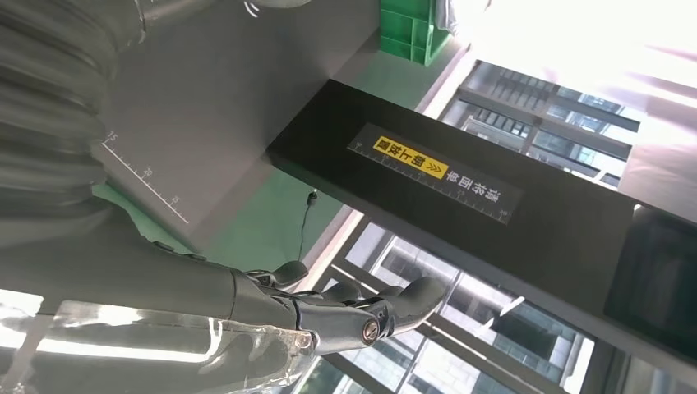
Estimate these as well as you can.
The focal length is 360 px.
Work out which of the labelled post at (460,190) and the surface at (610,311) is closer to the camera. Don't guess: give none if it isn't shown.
surface at (610,311)

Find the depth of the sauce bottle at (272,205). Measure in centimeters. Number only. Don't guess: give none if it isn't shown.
none

